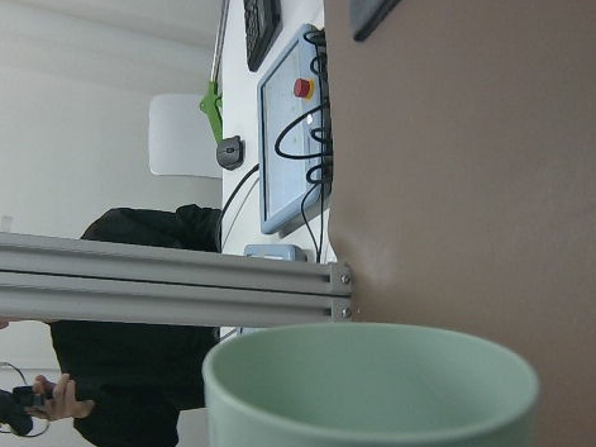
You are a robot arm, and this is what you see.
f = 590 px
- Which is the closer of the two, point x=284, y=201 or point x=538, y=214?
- Point x=538, y=214
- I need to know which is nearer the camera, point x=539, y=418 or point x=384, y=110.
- Point x=539, y=418
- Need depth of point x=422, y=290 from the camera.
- Roughly 18.5 inches
